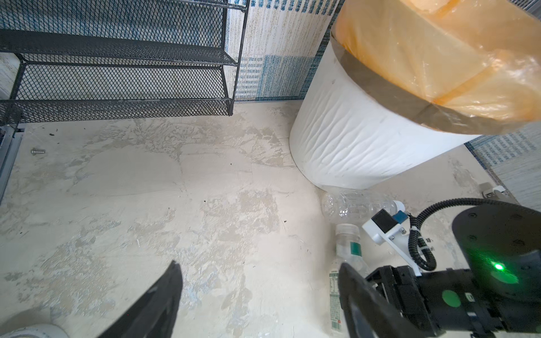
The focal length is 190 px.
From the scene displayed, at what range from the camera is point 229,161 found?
0.399 m

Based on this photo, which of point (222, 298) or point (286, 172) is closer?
point (222, 298)

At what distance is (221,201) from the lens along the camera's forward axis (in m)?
0.356

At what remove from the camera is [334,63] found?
0.849ft

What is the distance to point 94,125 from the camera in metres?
0.374

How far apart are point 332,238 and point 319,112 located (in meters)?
0.226

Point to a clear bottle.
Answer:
(351, 205)

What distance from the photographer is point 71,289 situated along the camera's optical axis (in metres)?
0.257

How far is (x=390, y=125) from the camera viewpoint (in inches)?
9.01

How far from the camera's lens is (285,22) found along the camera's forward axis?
0.380 m

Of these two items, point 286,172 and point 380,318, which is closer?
point 380,318

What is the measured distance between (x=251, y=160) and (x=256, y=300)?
0.235m

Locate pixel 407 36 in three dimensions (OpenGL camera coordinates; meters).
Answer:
(0.134, 0.108, -0.172)

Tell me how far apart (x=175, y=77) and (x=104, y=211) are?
0.270m

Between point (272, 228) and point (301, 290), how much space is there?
0.104 m

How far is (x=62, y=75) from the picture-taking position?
0.338 metres

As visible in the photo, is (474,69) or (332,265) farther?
(332,265)

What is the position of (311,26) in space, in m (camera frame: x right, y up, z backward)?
(0.109, 0.270, -0.400)
